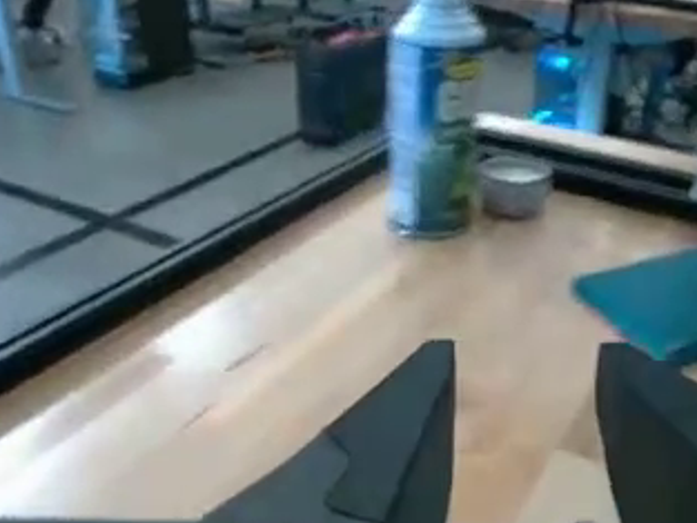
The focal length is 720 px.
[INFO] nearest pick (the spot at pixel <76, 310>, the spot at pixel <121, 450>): The spot at pixel <121, 450>
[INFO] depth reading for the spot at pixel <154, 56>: 373.3 cm
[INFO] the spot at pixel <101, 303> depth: 46.8 cm
